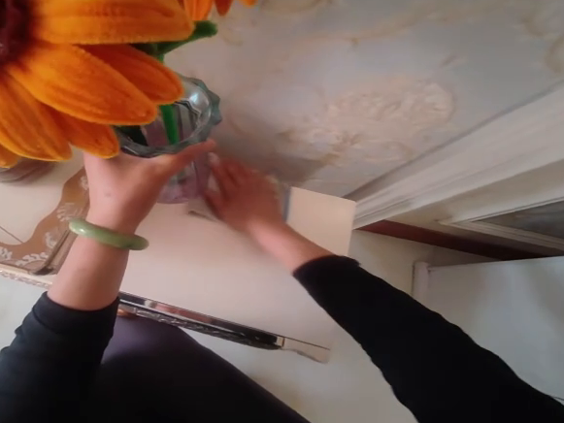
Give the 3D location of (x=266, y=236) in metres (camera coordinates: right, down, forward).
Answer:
(-0.024, 0.047, 0.460)

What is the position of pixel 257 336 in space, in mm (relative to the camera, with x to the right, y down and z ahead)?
(-36, 232, 451)

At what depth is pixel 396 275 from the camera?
1017mm

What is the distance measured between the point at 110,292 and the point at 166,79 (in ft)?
0.708

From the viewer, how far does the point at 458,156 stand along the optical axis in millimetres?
603

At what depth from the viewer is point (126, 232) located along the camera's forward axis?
0.214 m

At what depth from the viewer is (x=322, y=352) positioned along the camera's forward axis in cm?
48.0

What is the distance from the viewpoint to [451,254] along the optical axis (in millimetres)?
1145

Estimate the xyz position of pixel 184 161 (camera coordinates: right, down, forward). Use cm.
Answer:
(-7.1, -5.1, 21.8)

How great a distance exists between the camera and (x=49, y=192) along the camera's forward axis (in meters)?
0.280

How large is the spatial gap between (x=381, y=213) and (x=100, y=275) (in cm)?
72.3

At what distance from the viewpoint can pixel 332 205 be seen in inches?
22.77

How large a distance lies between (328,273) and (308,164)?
0.341 m

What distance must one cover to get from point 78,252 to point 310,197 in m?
0.421

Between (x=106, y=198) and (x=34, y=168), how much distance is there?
0.156m

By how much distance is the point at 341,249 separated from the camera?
0.561 m

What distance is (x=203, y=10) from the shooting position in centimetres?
23.6

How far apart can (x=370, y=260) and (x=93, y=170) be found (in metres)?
0.904
